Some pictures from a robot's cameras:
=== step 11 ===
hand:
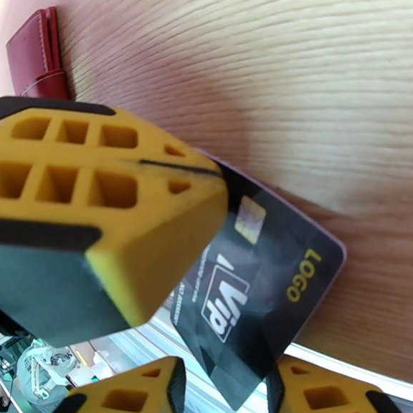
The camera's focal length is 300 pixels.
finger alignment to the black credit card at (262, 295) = 0.009 m to the right, 0.028 m up
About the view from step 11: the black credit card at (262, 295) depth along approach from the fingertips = 0.005 m
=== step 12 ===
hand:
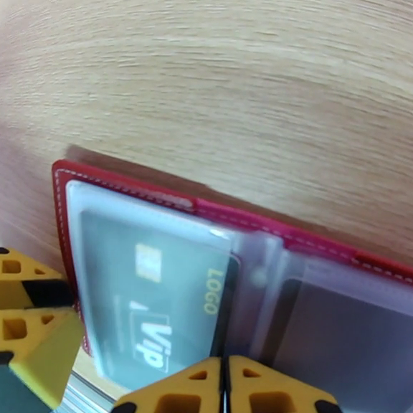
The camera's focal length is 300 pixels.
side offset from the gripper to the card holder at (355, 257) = 0.030 m to the right
